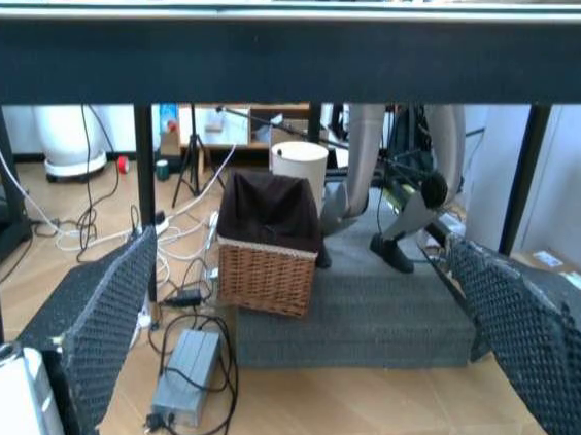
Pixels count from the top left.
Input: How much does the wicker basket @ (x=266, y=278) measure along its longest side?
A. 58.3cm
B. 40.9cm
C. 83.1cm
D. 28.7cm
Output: D.
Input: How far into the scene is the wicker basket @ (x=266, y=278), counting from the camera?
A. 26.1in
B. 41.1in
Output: B.
